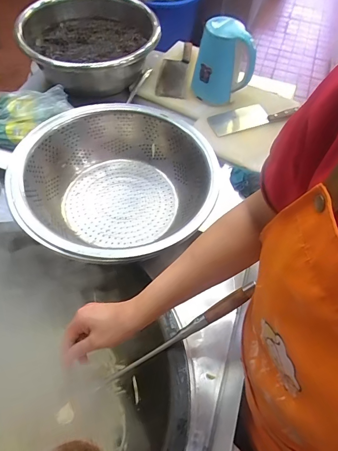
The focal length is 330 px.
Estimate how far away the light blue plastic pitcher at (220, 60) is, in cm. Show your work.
Edge pixels: (234, 18), (214, 105)
True size ≈ 29.6 cm
Apparent size = √((234 − 214)² + (105 − 18)²) = 89 px
Distance from the camera = focal length × true size ÷ apparent size = 330 × 29.6 ÷ 89 = 109.8 cm
